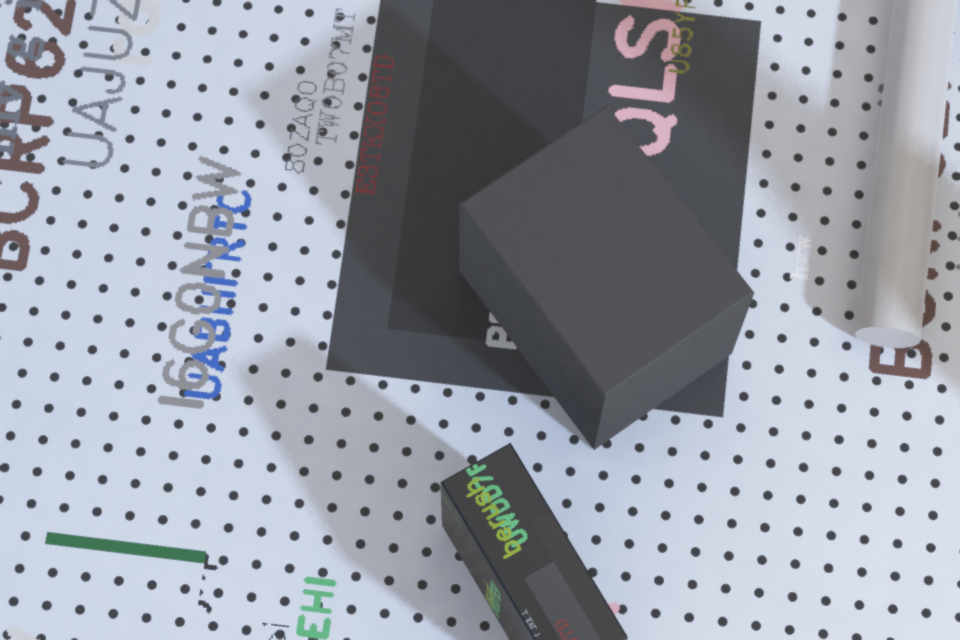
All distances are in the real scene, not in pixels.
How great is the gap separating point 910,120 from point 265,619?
31.3 centimetres

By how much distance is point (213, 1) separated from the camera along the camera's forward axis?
986mm

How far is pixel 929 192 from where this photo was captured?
0.940 metres

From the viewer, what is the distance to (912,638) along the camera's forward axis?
2.989 feet

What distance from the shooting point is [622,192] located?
88.0 centimetres

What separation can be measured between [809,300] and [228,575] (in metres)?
0.248

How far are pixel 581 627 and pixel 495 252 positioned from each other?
0.138 m

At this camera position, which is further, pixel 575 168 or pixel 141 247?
pixel 141 247

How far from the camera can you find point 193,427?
0.933 m

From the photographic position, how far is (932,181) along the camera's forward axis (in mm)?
943

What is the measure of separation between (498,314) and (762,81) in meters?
0.147

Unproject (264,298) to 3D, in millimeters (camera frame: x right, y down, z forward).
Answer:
(-84, -8, 949)

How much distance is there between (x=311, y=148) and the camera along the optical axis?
968mm

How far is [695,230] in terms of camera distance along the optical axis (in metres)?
0.876

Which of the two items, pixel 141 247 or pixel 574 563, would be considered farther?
pixel 141 247

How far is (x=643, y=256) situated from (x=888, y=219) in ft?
0.384

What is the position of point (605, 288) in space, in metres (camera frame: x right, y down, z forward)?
(0.045, -0.011, 0.869)

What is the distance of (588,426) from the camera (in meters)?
0.913

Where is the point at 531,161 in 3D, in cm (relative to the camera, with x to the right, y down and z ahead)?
(1.9, -5.7, 88.3)
